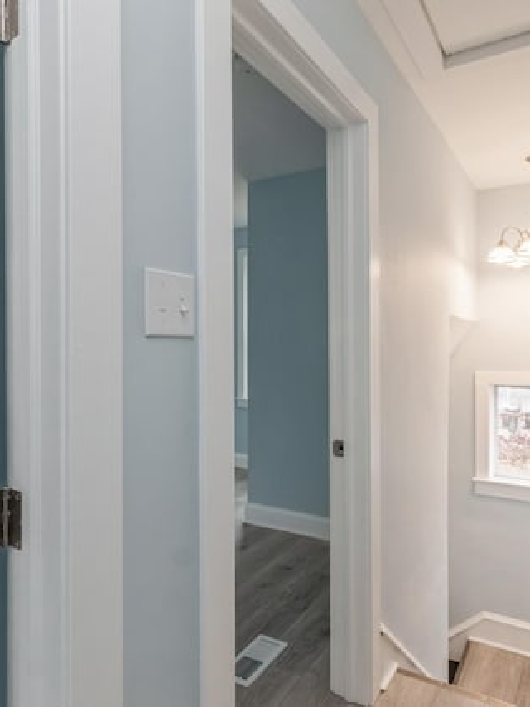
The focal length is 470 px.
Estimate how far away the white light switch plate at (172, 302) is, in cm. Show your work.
Endpoints: (168, 270), (168, 337)
True size ≈ 12.6 cm
Apparent size = 337 - 270 = 67 px
Distance = focal length × true size / apparent size = 470 × 12.6 / 67 = 88.4 cm
